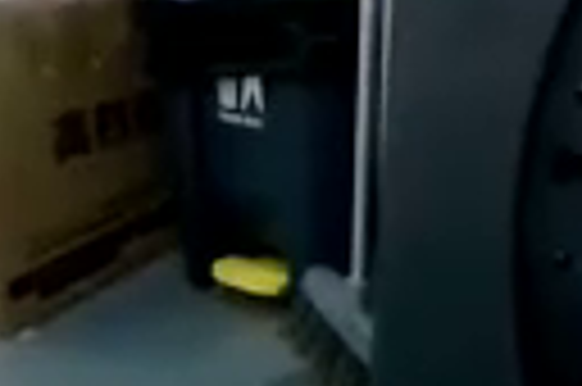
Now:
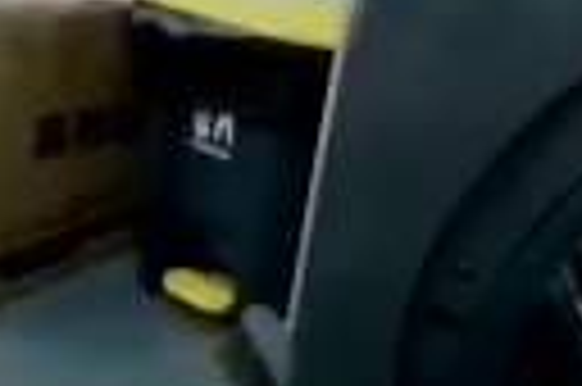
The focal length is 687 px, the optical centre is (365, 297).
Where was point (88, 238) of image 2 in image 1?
[126, 241]
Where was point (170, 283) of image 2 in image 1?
[219, 273]
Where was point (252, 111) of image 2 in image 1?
[278, 66]
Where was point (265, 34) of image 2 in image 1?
out of view
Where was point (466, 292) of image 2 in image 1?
out of view
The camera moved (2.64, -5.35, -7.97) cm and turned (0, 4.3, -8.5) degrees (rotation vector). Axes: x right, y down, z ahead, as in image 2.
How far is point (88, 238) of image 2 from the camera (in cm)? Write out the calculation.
In image 1: (126, 241)
Lens distortion: too large to triangulate
Estimated depth ≈ 118.1 cm
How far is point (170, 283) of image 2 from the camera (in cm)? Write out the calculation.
In image 1: (219, 273)
Lens distortion: small
Without the rotation = (219, 273) rotated by (0, -4.3, 8.5) degrees = (170, 247)
Parallax in y = 247 - 283 = -36 px
Pixels from centre = 247 - 297 = -50 px
Depth = (focal length × move down - pixels from centre × move ahead) / parallax = (687 × (-5.35) - (-50) × (-7.97)) / (-36) = (-3675.45 - 398.5) / (-36) = -4073.95 / (-36) = 113.2 cm
